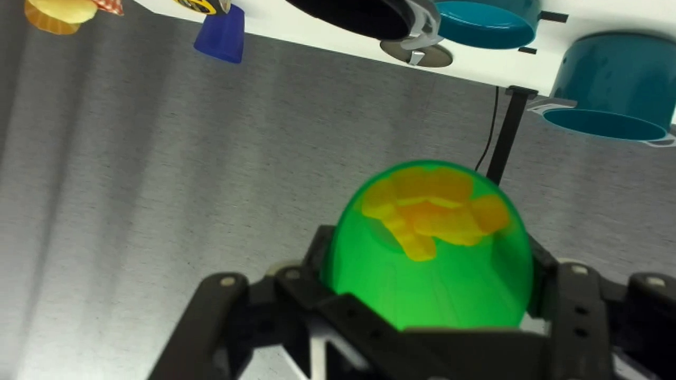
Relative to the camera, the spot at column 281, row 53 sits at a depth of 98.6 cm.
In camera coordinates, the spot at column 575, row 329 has a depth of 8.6 cm.
In camera coordinates, the spot at column 254, row 66 has a depth of 100.0 cm.
